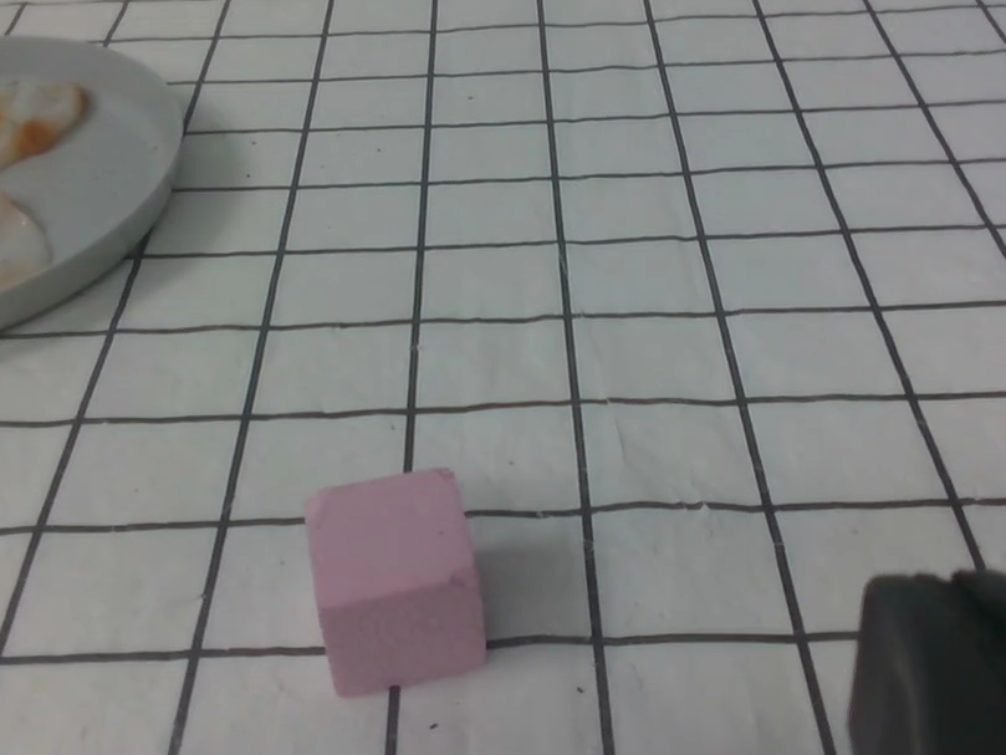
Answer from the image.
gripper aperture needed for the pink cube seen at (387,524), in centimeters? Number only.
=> 3.4
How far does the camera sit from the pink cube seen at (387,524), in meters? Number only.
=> 0.250
